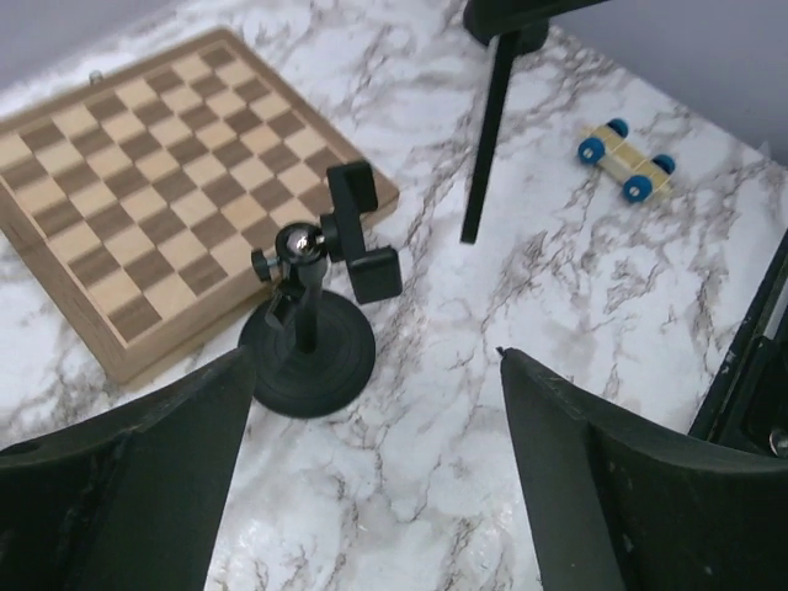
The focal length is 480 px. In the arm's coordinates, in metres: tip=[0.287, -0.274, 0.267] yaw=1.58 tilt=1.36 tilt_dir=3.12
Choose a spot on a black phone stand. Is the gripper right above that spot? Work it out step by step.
Black phone stand: pixel (308, 337)
Spot straight below the gripper: (349, 475)
Gap right in the image ≈ -0.037 m
Gap up in the image ≈ 0.090 m
Image right, in the arm's axes = (cos(yaw), sin(yaw)) = (cos(1.58), sin(1.58)) = (-0.009, 1.000)
Image up, in the arm's axes = (-sin(yaw), cos(yaw)) = (-1.000, -0.009)
Move = gap right × image right + gap up × image up = -0.037 × (-0.009, 1.000) + 0.090 × (-1.000, -0.009) = (-0.090, -0.038) m
New position = tip + move = (0.287, -0.274) + (-0.090, -0.038) = (0.197, -0.312) m
Length of the move = √((-0.090)² + (-0.038)²) = 0.098 m
Lined up (within 0.02 m)? 0.098 ≥ 0.02, so no
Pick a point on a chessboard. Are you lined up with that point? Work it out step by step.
Chessboard: pixel (145, 181)
Spot straight below the gripper: (349, 475)
Gap right in the image ≈ -0.194 m
Gap up in the image ≈ 0.240 m
Image right, in the arm's axes = (cos(yaw), sin(yaw)) = (cos(1.58), sin(1.58)) = (-0.009, 1.000)
Image up, in the arm's axes = (-sin(yaw), cos(yaw)) = (-1.000, -0.009)
Move = gap right × image right + gap up × image up = -0.194 × (-0.009, 1.000) + 0.240 × (-1.000, -0.009) = (-0.238, -0.196) m
New position = tip + move = (0.287, -0.274) + (-0.238, -0.196) = (0.049, -0.470) m
Length of the move = √((-0.238)² + (-0.196)²) = 0.308 m
Lined up (within 0.02 m)? 0.308 ≥ 0.02, so no
